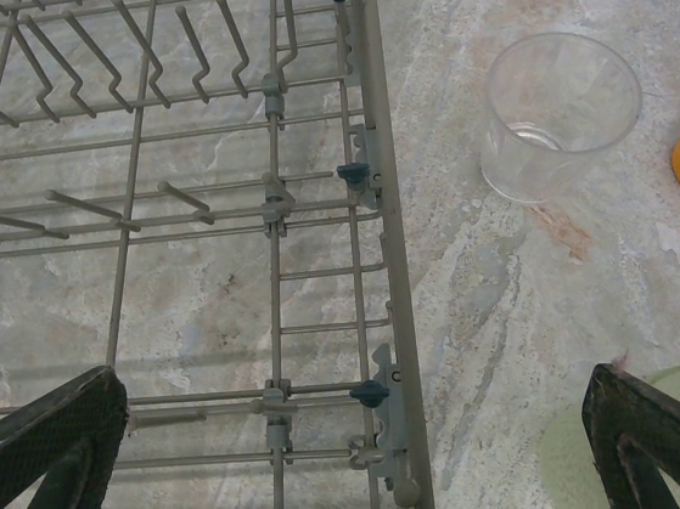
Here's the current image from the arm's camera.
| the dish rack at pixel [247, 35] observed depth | 36.9 cm |
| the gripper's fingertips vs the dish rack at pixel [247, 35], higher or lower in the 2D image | Lower |
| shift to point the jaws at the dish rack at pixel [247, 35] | Left 8.0 cm and up 3.9 cm |
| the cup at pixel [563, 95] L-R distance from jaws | Right 12.9 cm |
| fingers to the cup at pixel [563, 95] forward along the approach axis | 22.2 cm |
